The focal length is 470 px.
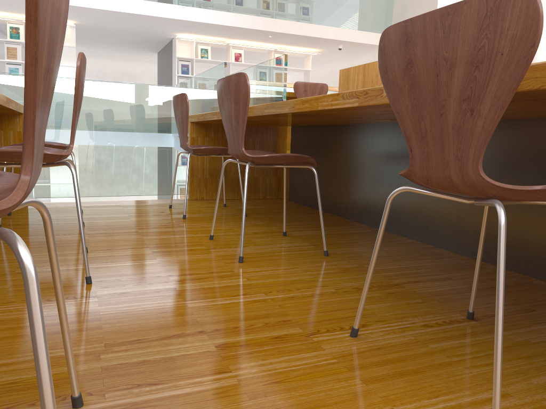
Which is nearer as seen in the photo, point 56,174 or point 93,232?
point 93,232

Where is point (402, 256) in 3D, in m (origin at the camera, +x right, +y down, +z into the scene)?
(0.53, 0.21, 1.92)

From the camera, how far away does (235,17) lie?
8011 millimetres

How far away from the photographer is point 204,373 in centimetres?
92

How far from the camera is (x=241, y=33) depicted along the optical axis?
28.1 feet

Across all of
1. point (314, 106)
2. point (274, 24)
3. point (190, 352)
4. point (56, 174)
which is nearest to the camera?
point (190, 352)

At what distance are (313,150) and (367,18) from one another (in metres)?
6.93

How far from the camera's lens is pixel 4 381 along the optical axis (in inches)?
34.1

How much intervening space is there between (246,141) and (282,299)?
2298 millimetres

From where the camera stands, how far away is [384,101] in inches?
49.4

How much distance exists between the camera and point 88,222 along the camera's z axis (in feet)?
7.99

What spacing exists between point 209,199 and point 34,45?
3092mm

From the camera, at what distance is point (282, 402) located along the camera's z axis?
0.83 meters

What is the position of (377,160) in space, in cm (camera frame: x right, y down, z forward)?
(55, -24, 251)

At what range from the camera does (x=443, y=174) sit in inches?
34.8

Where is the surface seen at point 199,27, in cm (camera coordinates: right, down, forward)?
(-127, -307, 822)

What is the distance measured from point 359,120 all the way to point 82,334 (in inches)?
63.0

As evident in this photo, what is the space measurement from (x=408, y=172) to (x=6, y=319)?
101 cm

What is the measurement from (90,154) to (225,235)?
1.41 metres

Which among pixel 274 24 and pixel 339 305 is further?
pixel 274 24

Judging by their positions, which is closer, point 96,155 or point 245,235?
point 245,235

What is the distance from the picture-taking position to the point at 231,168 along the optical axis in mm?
3503

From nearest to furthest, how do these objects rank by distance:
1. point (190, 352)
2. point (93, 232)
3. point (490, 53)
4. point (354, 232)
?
1. point (490, 53)
2. point (190, 352)
3. point (93, 232)
4. point (354, 232)
